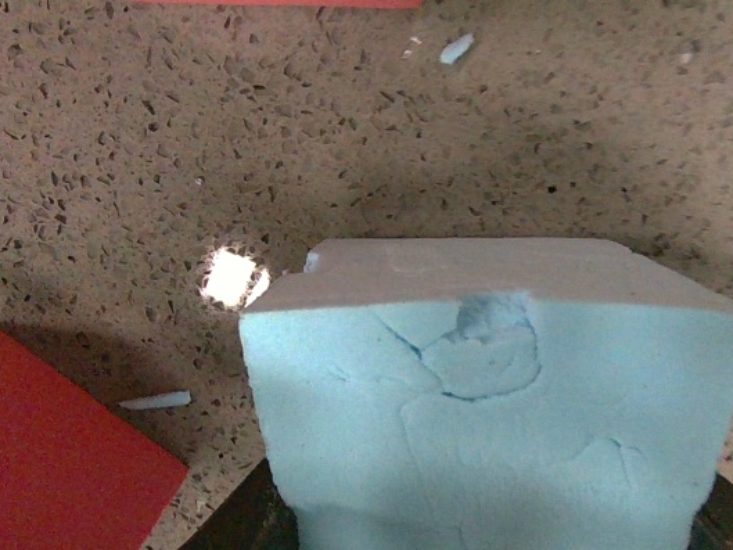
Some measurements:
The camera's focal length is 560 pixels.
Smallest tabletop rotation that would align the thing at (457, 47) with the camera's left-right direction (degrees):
45
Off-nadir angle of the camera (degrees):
10
